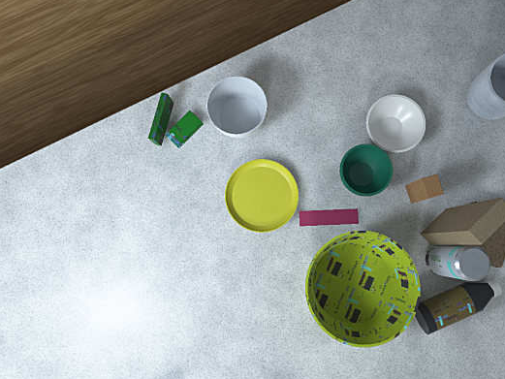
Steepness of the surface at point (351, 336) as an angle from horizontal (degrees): 79
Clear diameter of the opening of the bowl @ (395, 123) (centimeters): 9.9
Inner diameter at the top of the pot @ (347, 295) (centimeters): 17.4
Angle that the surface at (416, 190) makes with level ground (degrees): 90
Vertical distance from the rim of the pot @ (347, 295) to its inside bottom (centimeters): 9.0
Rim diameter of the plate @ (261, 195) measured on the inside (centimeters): 13.0
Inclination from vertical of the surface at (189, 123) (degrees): 89
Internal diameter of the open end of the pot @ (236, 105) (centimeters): 10.1
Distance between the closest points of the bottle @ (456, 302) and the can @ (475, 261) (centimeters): 2.1
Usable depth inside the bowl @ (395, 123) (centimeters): 2.9
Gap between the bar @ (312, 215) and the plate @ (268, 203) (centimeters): 1.1
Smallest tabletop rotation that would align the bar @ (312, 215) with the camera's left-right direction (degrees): 2
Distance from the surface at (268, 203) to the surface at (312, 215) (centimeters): 8.3
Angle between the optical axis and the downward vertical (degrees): 8
